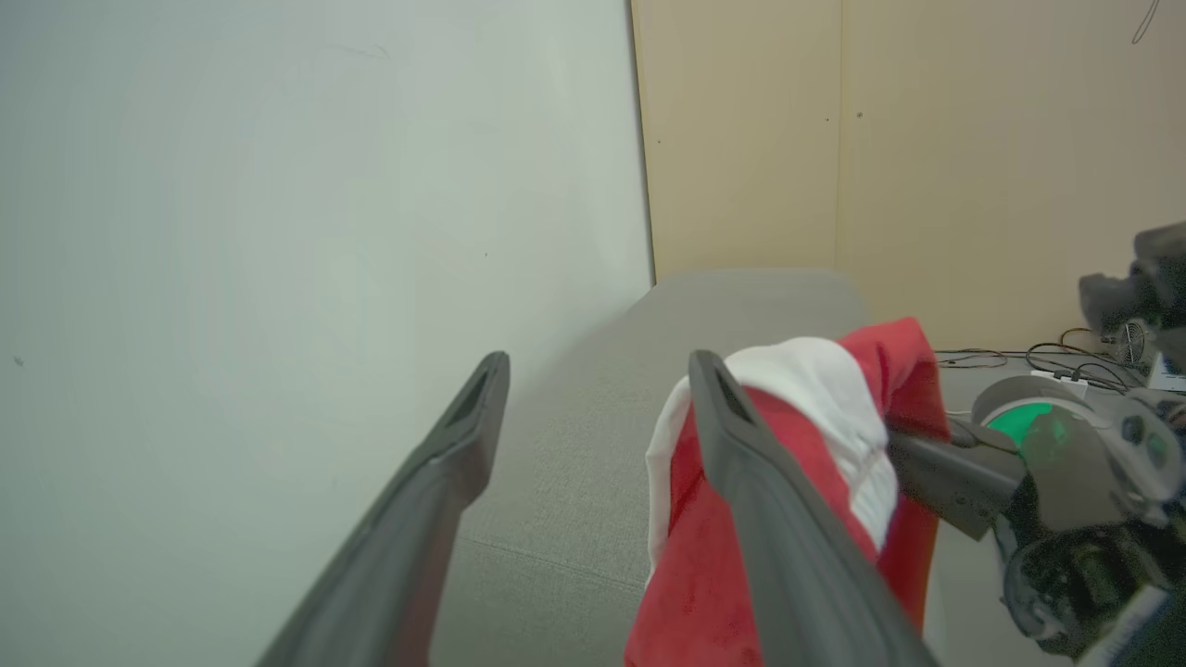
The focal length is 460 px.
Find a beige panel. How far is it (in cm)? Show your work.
Position in the image: (834, 138)
Endpoints: (643, 138), (839, 138)
Span in the image = 839 - 643 = 196 px
Real span ≈ 50.9 cm
Distance from the camera = focal length * real span / span in the image = 460 * 50.9 / 196 = 119.5 cm
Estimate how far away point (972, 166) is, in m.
1.11
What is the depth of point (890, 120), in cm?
112.0
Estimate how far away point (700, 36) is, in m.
1.15
